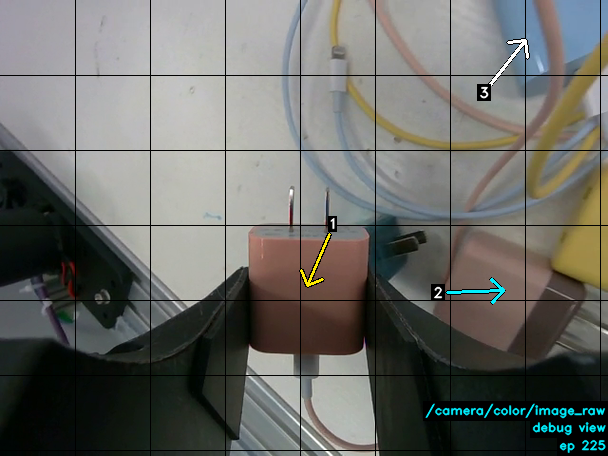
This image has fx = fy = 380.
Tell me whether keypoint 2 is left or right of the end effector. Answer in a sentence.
Measured against the claw, keypoint 2 lies right.
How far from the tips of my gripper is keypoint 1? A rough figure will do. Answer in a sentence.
The straight-line distance between the gripper tips and keypoint 1 is 1 inch.
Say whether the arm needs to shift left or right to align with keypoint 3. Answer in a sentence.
In this image, keypoint 3 sits on the gripper's right.
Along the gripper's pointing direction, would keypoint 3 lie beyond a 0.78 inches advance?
Yes
